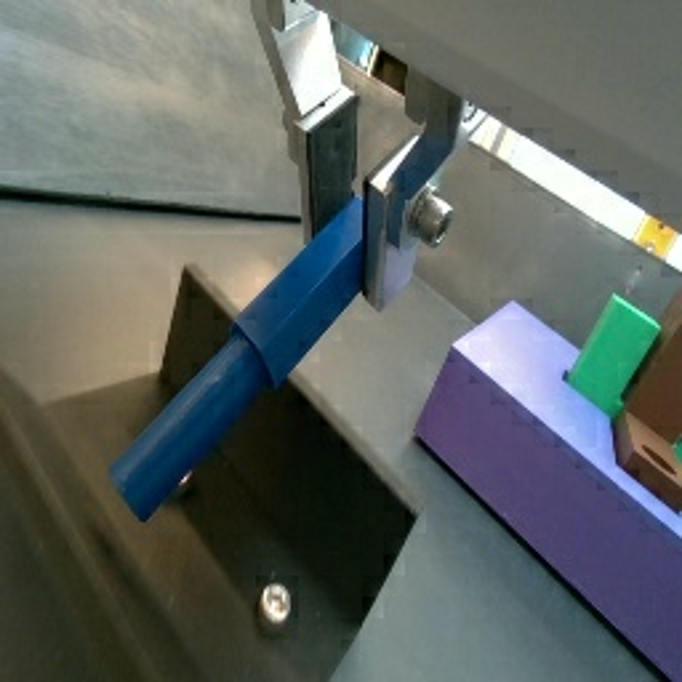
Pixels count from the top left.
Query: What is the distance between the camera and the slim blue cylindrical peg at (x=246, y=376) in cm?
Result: 12.5
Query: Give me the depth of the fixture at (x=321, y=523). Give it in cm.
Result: 14.9
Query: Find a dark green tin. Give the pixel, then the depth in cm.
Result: not in the image
